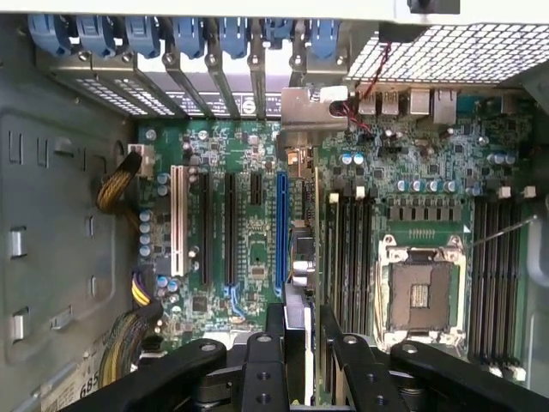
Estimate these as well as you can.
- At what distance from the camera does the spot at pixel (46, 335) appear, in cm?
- 17.2 cm
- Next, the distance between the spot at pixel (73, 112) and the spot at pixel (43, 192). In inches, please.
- 2.1 in
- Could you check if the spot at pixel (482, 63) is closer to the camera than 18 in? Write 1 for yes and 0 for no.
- 1
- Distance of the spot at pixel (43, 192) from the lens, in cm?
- 16.9 cm
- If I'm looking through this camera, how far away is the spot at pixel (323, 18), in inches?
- 4.8 in
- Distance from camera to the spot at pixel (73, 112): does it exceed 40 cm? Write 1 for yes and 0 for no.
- 0
